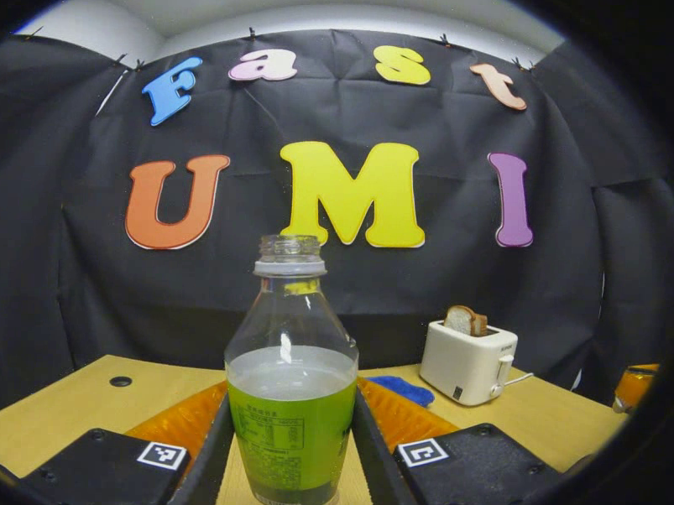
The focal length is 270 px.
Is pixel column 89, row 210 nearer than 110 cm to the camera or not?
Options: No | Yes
Yes
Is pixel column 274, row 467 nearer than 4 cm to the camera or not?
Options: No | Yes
No
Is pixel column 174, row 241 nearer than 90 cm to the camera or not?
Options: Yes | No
Yes
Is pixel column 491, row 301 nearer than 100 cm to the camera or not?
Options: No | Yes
Yes
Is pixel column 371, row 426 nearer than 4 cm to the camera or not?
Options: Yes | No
No
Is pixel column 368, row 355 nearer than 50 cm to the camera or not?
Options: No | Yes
No
